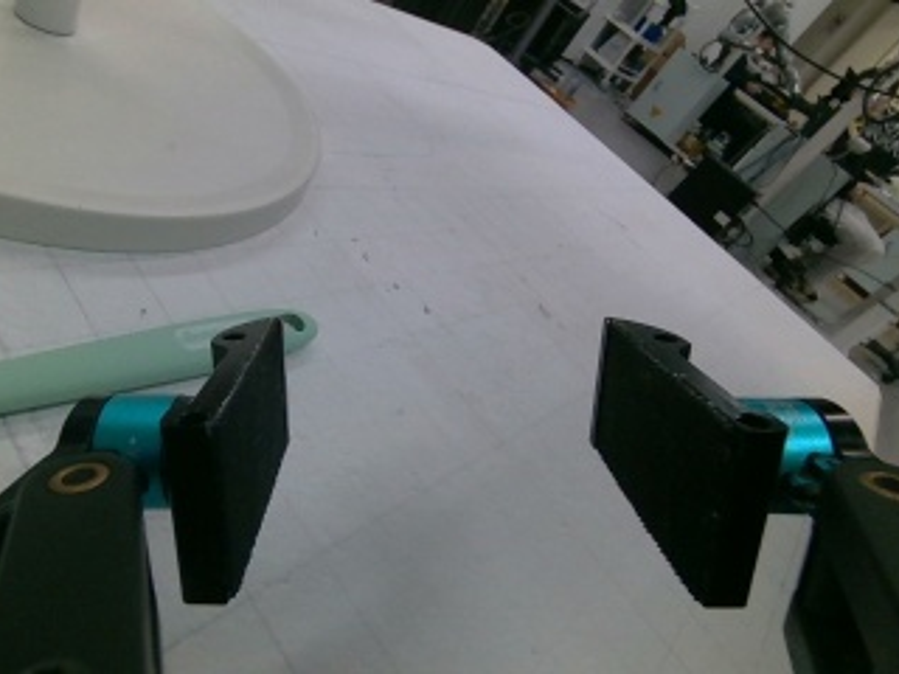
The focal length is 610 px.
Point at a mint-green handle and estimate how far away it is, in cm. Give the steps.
Position in the image: (155, 358)
Edges: (46, 353), (55, 403)
Size in the image = √((55 - 46)² + (403 - 353)²) = 51 px
True size ≈ 1.1 cm
Distance from the camera = focal length × true size / size in the image = 610 × 1.1 / 51 = 13.2 cm
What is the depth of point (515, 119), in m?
0.493
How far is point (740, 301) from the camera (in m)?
0.466
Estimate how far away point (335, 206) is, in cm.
24.5
